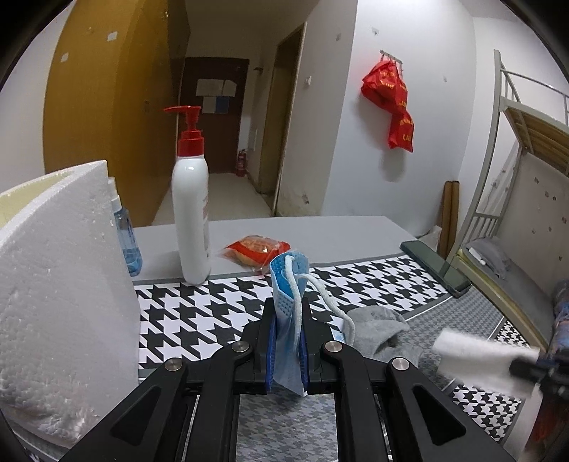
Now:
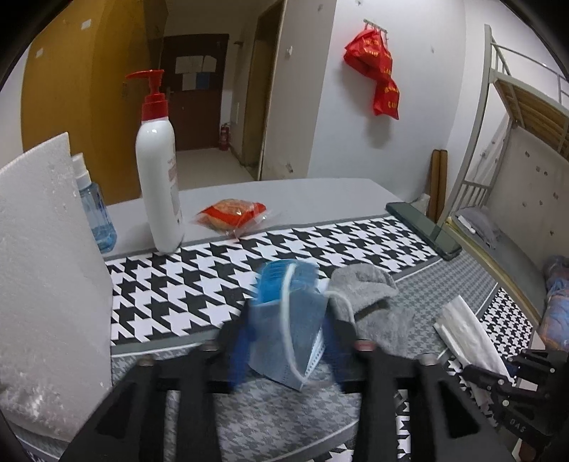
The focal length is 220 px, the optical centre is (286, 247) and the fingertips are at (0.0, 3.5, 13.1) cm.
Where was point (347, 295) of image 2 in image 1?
[366, 331]
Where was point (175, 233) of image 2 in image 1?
[204, 267]
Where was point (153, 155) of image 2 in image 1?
[189, 193]
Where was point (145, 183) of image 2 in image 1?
[180, 217]
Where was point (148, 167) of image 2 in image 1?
[184, 203]
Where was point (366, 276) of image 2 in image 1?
[380, 315]
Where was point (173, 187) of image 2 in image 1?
[206, 223]
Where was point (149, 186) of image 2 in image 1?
[183, 220]
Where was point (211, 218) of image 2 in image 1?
[238, 254]
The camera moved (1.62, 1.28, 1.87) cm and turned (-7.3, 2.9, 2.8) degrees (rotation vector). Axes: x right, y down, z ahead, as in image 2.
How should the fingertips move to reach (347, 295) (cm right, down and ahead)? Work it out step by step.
In image 1: (366, 331)
Lens distortion: too large to triangulate
Depth by eye ≈ 17.9 cm
Right of the camera ≈ 5.3 cm
Down from the camera ≈ 4.1 cm
From the fingertips = (right, down, depth) - fingertips = (5.3, 4.1, 17.9) - (0.0, 3.5, 13.1) = (5.3, 0.6, 4.8) cm
Between the fingers? no
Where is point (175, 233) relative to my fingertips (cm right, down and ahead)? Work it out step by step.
In image 1: (204, 267)
Lens distortion: too large to triangulate
Depth by eye ≈ 22.3 cm
Right of the camera ≈ -12.4 cm
Down from the camera ≈ -1.5 cm
From the fingertips = (right, down, depth) - fingertips = (-12.4, -1.5, 22.3) - (0.0, 3.5, 13.1) = (-12.4, -5.0, 9.2) cm
Between the fingers? no
